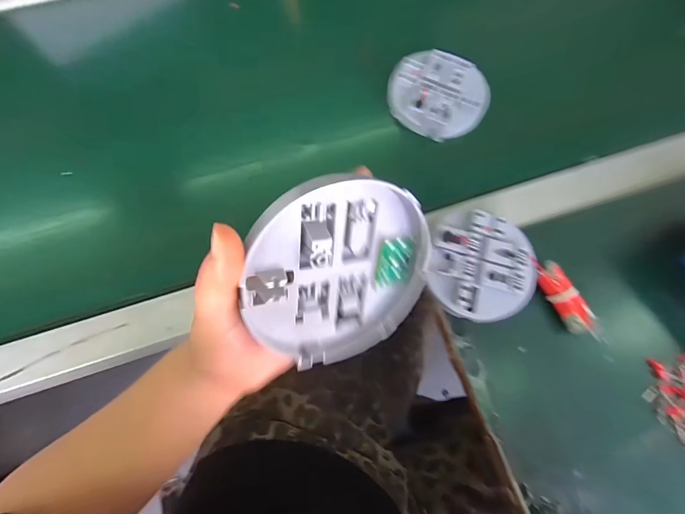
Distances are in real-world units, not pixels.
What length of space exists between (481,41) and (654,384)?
99.2 centimetres

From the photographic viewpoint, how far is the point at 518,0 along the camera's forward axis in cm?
86.5

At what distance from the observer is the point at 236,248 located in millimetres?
146

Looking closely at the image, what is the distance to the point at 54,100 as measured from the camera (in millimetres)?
579

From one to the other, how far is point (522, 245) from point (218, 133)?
525mm

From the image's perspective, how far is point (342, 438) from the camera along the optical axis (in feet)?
1.356

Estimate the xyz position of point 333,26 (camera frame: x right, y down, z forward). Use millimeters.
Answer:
(-15, -379, 568)

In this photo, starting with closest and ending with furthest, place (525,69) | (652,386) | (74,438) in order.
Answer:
(74,438) → (652,386) → (525,69)

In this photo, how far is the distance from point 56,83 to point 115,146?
0.498 feet

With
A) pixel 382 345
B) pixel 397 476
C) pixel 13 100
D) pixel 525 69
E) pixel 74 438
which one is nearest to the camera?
pixel 74 438

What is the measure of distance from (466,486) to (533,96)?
35.62 inches

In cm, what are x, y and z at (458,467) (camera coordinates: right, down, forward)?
(15.7, 28.4, 46.4)

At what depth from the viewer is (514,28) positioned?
90.0 cm

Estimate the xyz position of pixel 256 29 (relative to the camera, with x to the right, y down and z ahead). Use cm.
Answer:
(-13.3, -35.1, 53.3)

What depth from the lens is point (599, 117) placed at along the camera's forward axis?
741 millimetres

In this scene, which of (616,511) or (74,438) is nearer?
(74,438)

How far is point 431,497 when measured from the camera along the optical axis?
442mm

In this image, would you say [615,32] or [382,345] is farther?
[615,32]

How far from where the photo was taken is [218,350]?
0.586ft

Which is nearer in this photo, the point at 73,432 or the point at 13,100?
the point at 73,432

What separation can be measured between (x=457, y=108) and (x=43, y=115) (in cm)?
68.9

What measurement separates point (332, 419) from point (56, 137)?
0.705 meters

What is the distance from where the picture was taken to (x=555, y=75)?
834mm
